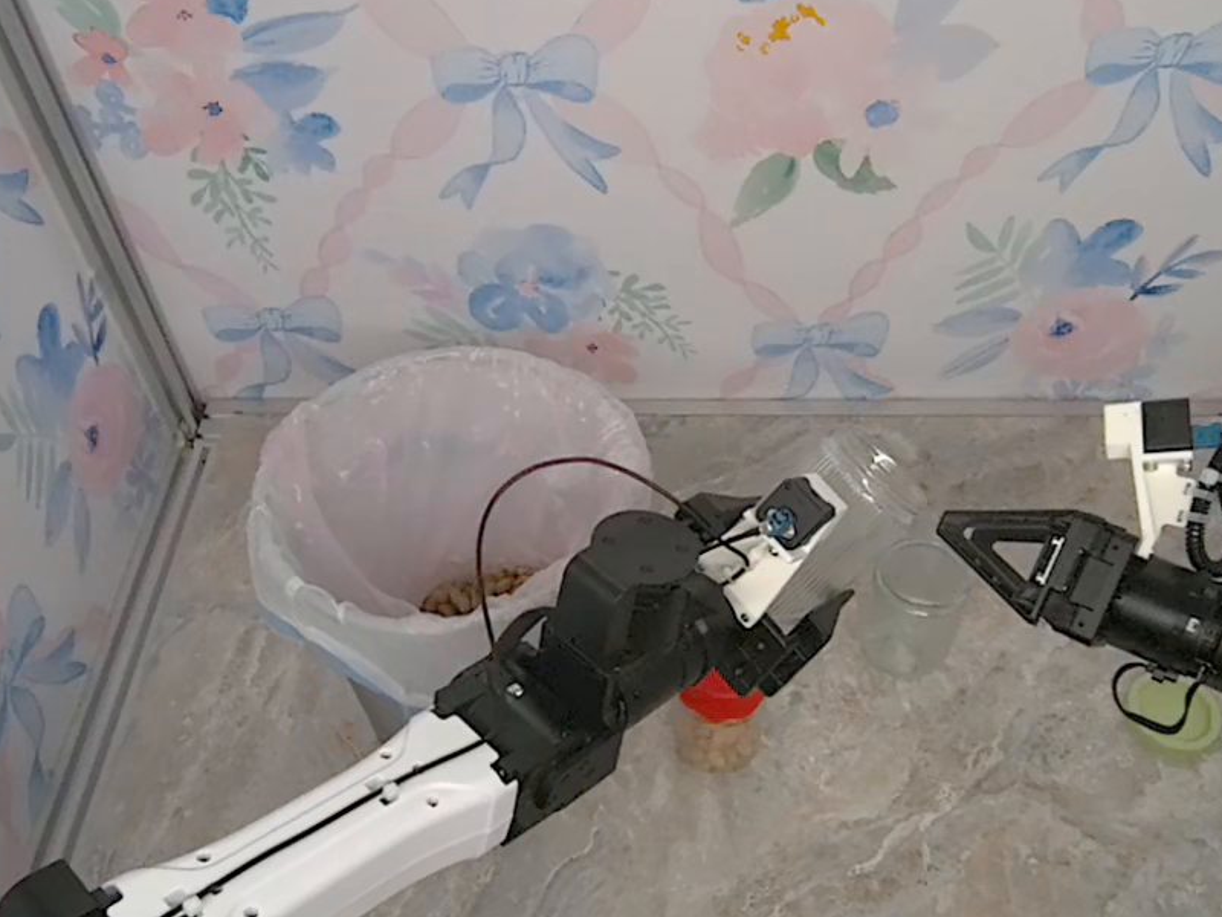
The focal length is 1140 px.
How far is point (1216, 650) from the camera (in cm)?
60.6
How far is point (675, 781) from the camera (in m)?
0.963
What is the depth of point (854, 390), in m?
1.262
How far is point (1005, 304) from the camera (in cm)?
117.2
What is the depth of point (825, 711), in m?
1.006
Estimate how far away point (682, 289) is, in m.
1.157
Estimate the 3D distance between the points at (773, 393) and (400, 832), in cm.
83.9
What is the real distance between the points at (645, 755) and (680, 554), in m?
0.432
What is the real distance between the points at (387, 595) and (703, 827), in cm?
34.1
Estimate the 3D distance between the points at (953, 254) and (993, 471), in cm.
22.8
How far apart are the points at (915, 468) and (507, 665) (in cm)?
68.6
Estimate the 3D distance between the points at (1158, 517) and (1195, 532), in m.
0.021
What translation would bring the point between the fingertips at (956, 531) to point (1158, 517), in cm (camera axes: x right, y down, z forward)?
10.1, -0.8, -5.0
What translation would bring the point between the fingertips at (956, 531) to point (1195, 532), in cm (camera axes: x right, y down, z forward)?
12.0, 0.1, -5.4
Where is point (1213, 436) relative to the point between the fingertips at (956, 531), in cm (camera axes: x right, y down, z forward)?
12.9, -5.3, -5.7
